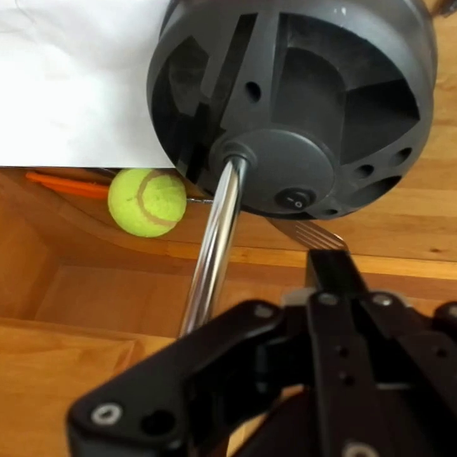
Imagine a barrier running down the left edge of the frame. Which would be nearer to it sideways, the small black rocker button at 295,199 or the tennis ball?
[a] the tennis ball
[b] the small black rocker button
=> [a] the tennis ball
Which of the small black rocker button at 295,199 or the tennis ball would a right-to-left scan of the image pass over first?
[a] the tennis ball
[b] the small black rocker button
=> [b] the small black rocker button
